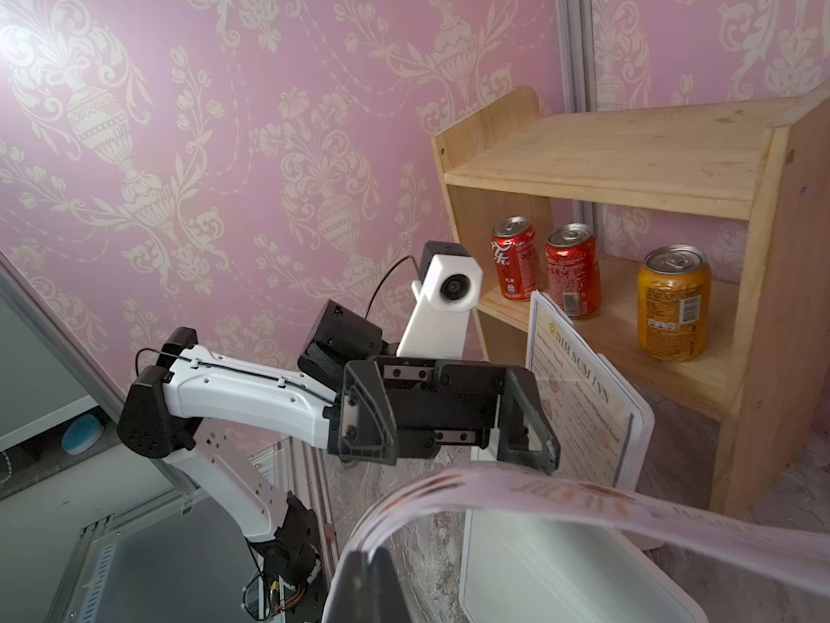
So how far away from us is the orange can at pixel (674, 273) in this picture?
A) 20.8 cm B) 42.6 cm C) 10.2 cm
B)
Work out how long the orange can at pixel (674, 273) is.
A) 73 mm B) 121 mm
B)
